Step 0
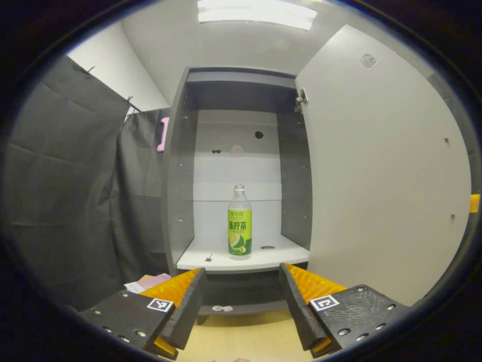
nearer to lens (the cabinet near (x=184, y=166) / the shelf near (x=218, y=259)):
the shelf
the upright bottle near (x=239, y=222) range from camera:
0.399 metres
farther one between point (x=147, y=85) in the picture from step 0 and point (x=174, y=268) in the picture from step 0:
point (x=147, y=85) in the picture from step 0
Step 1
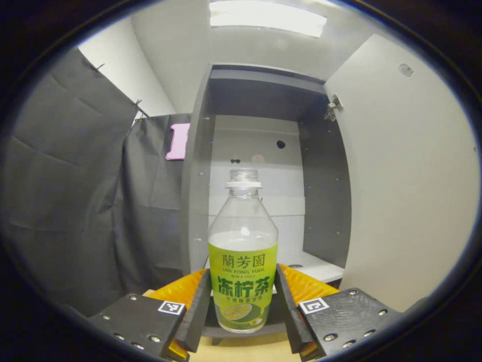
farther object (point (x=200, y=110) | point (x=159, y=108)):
point (x=159, y=108)
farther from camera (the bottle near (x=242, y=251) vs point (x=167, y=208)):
point (x=167, y=208)
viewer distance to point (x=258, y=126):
0.632 metres
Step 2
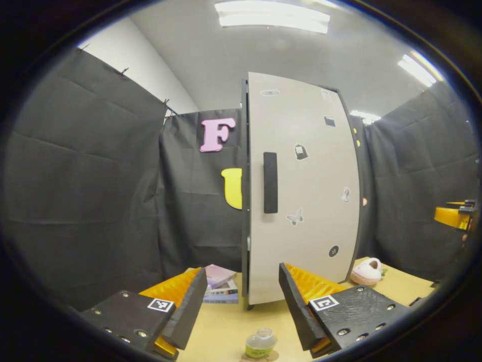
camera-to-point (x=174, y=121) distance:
1.306 metres
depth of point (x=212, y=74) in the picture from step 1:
0.372 metres
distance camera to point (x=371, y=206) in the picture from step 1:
0.250 metres
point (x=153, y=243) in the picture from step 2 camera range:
0.953 metres
